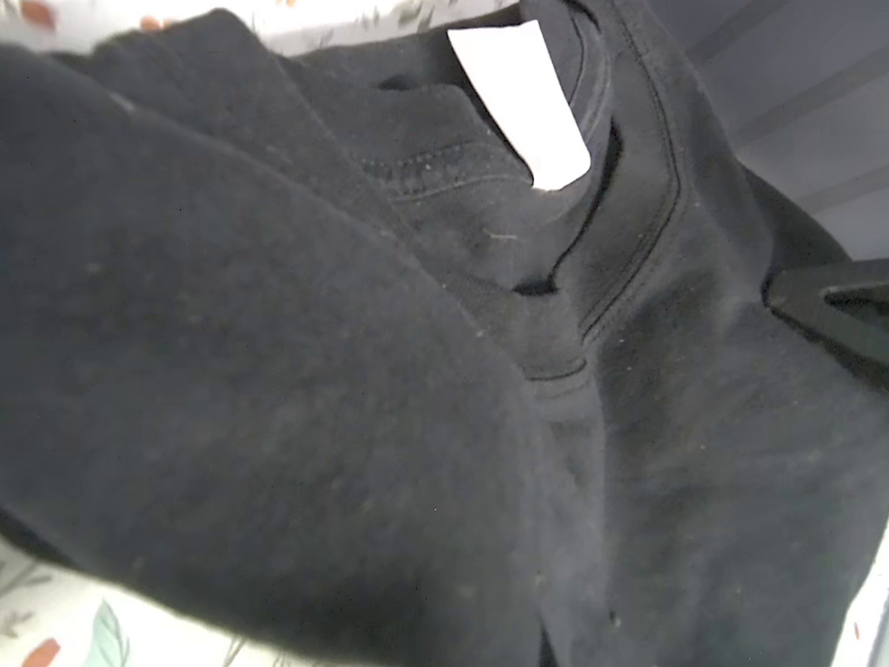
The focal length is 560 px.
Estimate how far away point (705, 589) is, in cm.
16.1
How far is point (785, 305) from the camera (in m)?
0.168
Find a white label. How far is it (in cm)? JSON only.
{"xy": [505, 56], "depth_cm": 18.0}
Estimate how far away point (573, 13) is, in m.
0.203
